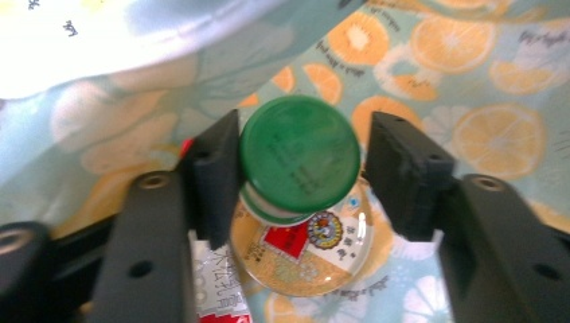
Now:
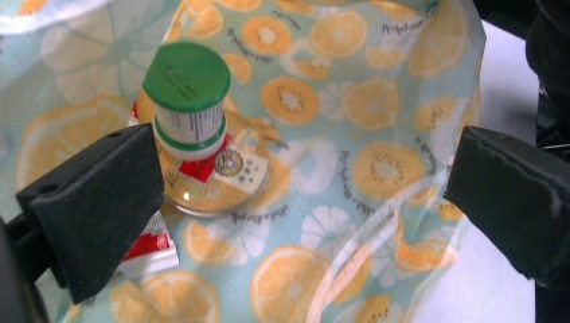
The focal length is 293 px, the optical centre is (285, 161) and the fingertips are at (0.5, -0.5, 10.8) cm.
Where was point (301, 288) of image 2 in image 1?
out of view
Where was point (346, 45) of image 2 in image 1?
[461, 55]
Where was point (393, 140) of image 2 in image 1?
[527, 194]
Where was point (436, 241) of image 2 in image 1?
out of view
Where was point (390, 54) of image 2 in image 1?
[530, 74]
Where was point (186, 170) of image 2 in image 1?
[273, 239]
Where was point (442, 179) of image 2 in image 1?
out of view
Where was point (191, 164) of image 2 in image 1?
[280, 232]
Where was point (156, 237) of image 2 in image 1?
[237, 318]
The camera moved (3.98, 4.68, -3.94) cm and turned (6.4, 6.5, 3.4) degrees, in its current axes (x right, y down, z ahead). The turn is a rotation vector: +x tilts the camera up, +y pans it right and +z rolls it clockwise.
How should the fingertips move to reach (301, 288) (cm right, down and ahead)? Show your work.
Match in image 1: out of view, so can't triangulate
Depth by eye ≈ 17.3 cm
Right of the camera = (x − centre x) × depth / focal length = (301 − 285) × 17.3 / 293 = 0.9 cm
Down from the camera = (y − centre y) × depth / focal length = (288 − 161) × 17.3 / 293 = 7.5 cm
Offset = (right, down, depth) − fingertips = (0.9, 7.5, 17.3) − (0.5, -0.5, 10.8) = (0.4, 8.0, 6.5) cm
Between the fingers? no
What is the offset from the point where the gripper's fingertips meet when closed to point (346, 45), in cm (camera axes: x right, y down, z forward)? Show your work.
Match in image 1: (461, 55)
Lens distortion: small
With the camera's turn undone = (461, 55) rotated by (-6.4, -6.5, -3.4) degrees = (409, 87)
Parallax in x = 409 − 346 = 63 px
Pixels from centre = 409 − 285 = 124 px
Depth = (focal length × move right − pixels from centre × move ahead) / parallax = (293 × 3.98 − 124 × (-3.94)) / 63 = (1166.14 − (-488.56)) / 63 = 1654.7 / 63 = 26.3 cm
Right of the camera = (x − centre x) × depth / focal length = (346 − 285) × 26.3 / 293 = 5.5 cm
Down from the camera = (y − centre y) × depth / focal length = (45 − 161) × 26.3 / 293 = -10.4 cm
Offset = (right, down, depth) − fingertips = (5.5, -10.4, 26.3) − (0.5, -0.5, 10.8) = (5.0, -9.9, 15.5) cm
Between the fingers? no
